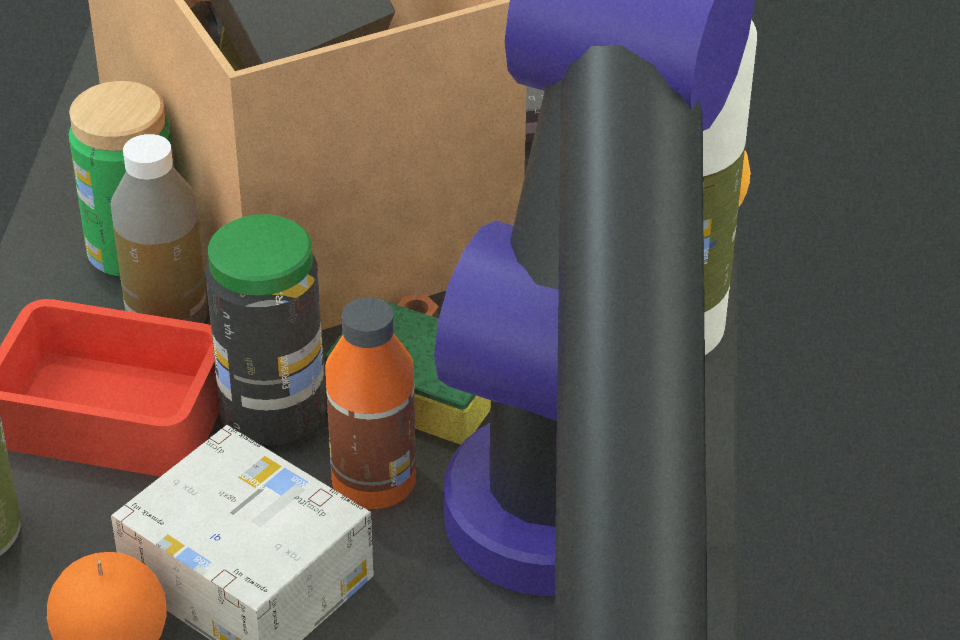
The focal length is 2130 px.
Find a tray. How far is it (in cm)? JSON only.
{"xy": [107, 386], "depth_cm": 137.9}
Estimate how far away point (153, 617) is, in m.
1.185
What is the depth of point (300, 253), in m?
1.265
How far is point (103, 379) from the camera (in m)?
1.384
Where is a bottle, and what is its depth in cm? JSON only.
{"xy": [371, 408], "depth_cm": 124.7}
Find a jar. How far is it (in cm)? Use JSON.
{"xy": [266, 328], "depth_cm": 127.0}
